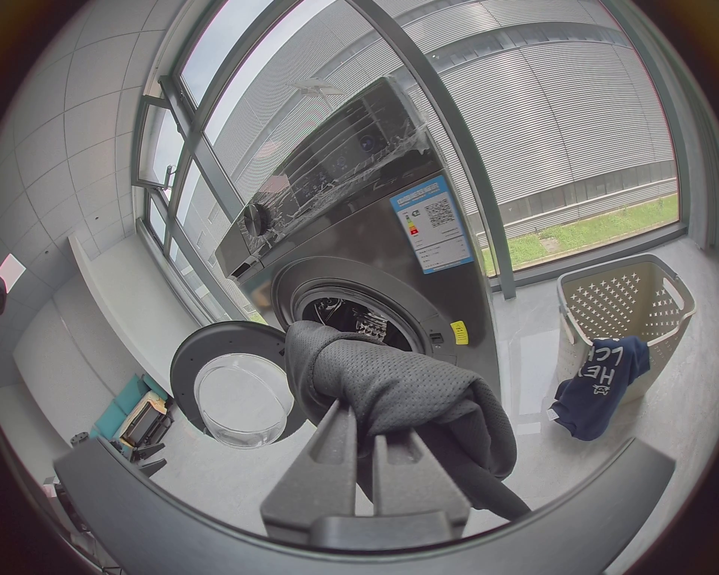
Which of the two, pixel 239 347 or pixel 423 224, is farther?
pixel 239 347

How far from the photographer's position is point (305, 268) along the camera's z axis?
35.5cm

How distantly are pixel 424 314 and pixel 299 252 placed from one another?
235 mm

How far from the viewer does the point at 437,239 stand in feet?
0.725

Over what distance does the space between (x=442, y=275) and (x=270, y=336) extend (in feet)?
1.481

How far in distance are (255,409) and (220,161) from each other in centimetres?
176.6

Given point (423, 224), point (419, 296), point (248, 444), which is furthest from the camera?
point (248, 444)

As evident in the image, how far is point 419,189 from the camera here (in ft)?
0.643

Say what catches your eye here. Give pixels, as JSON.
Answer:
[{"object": "garment", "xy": [397, 382]}, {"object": "navy shirt", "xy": [600, 382]}]

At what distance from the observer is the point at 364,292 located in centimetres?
33.7

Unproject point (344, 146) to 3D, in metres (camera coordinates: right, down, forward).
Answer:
(-0.018, -0.162, 0.193)

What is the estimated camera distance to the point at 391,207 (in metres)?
0.220

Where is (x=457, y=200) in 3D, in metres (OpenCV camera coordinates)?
(0.106, -0.095, 0.189)

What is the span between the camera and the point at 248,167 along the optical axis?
3.790 feet

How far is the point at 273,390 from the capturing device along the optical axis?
451 mm

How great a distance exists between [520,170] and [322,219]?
953 mm

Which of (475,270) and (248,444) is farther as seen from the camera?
(248,444)

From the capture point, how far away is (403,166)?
187 mm
